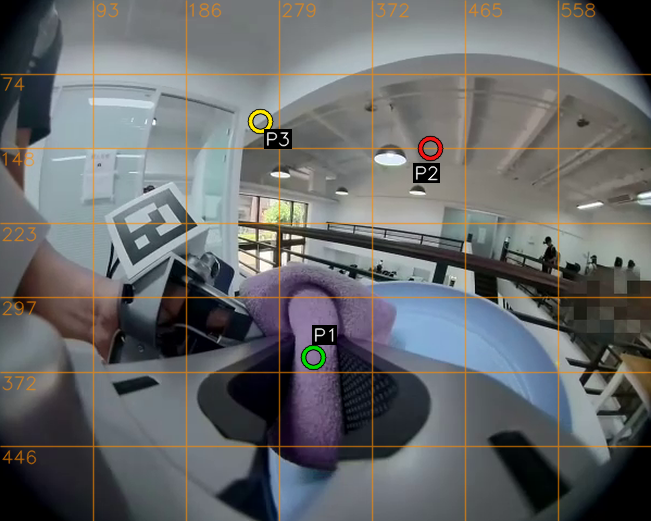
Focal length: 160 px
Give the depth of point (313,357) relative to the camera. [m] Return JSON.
{"answer_m": 0.10}
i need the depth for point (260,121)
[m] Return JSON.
{"answer_m": 1.48}
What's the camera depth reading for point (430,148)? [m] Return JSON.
{"answer_m": 4.02}
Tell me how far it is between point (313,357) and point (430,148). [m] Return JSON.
{"answer_m": 6.20}
